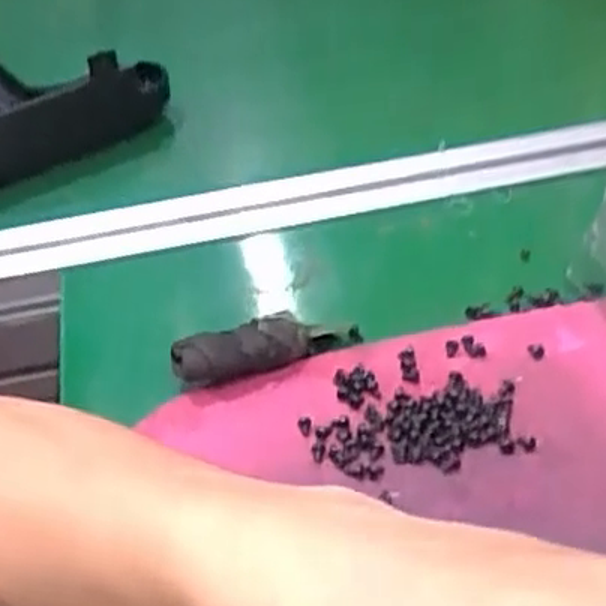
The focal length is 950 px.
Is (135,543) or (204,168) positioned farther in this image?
(204,168)

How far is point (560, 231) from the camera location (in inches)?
16.03

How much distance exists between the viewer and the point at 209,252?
0.44 metres

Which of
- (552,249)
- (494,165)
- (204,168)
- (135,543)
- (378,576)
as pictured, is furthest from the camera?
(204,168)

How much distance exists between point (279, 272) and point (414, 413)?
0.12 m

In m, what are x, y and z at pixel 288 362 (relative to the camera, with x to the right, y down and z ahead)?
(-0.005, 0.022, 0.359)

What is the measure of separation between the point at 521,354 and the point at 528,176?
0.458ft

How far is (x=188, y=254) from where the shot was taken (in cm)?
44.3

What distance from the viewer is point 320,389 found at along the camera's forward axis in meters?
0.35

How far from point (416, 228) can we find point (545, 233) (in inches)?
2.19

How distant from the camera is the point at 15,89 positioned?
0.56 metres

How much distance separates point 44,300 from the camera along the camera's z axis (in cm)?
45.4

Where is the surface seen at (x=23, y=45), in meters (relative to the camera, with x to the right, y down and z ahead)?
(-0.313, -0.288, 1.064)

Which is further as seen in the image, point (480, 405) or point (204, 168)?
point (204, 168)

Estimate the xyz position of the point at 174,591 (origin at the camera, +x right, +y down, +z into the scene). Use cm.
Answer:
(-2.7, 6.0, 19.5)

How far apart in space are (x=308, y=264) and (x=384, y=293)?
3.7 cm

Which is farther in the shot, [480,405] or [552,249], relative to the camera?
[552,249]

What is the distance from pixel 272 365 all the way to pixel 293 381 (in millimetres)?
11

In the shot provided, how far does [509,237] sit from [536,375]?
3.43 inches

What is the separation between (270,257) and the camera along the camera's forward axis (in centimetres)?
43.4

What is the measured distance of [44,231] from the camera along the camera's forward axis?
1.537 ft

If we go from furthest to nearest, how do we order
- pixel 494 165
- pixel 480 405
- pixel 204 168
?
pixel 204 168
pixel 494 165
pixel 480 405

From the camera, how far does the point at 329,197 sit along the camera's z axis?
1.527 feet
